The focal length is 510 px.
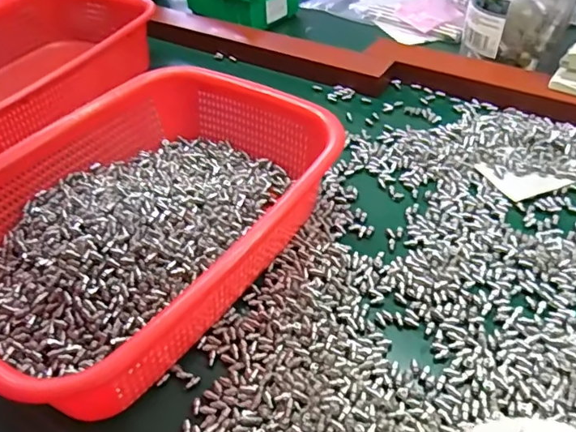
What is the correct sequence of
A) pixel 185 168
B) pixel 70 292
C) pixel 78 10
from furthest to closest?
pixel 78 10 → pixel 185 168 → pixel 70 292

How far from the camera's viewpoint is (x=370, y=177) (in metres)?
0.45

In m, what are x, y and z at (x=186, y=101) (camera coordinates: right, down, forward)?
(-0.092, -0.104, 0.457)

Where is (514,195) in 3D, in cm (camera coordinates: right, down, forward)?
(18.2, -1.6, 41.9)

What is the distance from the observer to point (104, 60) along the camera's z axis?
499 mm

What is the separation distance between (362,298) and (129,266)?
0.520 feet

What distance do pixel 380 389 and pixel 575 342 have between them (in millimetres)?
125

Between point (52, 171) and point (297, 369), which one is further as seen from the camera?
point (52, 171)

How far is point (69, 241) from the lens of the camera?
0.34 meters

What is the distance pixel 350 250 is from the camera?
0.38 metres

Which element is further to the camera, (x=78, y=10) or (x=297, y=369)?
(x=78, y=10)

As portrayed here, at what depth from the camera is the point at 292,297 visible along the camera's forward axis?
34.5 centimetres

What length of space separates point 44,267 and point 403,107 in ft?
1.20

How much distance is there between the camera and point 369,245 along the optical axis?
1.269 ft

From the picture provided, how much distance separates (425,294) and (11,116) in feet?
1.24

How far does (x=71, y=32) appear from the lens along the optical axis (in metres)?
0.67

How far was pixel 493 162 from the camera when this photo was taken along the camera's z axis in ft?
1.45

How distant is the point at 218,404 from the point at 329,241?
147mm

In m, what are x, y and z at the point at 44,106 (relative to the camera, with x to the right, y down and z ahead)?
(-0.230, -0.104, 0.470)

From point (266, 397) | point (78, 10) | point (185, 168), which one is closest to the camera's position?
point (266, 397)

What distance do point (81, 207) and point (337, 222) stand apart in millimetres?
193

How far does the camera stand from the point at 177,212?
37.1cm

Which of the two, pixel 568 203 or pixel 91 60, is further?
pixel 91 60
